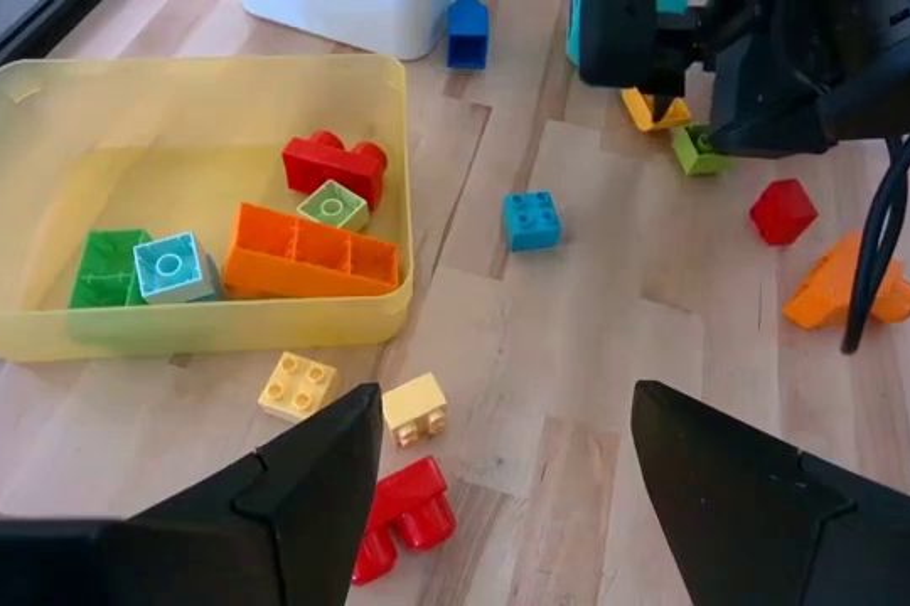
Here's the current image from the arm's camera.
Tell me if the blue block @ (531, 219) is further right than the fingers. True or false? True.
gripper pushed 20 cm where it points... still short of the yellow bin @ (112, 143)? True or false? True.
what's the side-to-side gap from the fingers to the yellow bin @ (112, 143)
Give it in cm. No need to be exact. 27 cm left.
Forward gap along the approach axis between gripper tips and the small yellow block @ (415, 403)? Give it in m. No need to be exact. 0.15 m.
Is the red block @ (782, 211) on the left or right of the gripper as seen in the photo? Right.
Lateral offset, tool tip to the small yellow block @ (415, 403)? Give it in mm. 35 mm left.
